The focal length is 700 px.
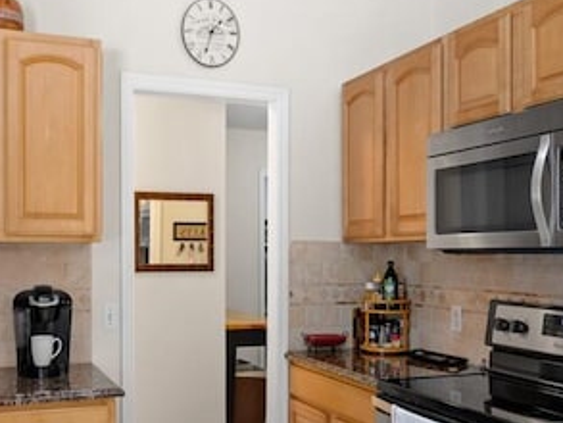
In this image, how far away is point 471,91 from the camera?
8.46ft

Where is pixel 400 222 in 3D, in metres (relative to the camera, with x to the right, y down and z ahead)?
(0.49, 0.05, 2.96)

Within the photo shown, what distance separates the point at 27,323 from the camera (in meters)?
2.54

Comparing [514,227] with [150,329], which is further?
[150,329]

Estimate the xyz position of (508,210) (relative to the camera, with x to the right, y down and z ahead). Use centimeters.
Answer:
(73, 0, 236)

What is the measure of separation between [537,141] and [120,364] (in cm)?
184

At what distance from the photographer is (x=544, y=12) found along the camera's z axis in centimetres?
226

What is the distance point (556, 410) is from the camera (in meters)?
2.09

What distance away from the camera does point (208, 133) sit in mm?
4496

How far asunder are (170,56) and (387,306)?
58.0 inches

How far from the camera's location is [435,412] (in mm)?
2194

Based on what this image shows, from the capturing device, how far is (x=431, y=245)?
2698 millimetres

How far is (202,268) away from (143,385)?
32.3 inches

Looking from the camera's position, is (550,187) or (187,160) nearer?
(550,187)

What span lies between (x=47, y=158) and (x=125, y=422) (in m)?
1.17

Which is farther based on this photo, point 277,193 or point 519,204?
point 277,193

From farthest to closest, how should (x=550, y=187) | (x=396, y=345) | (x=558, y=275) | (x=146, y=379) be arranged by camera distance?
(x=146, y=379) → (x=396, y=345) → (x=558, y=275) → (x=550, y=187)

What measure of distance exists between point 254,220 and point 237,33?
2983mm

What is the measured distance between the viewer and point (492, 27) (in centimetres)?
247

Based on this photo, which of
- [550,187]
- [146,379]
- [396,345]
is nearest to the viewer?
[550,187]

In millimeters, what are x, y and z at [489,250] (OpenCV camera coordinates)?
(687, 136, 2421)

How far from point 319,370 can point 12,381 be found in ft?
4.07

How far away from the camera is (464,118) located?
2617mm
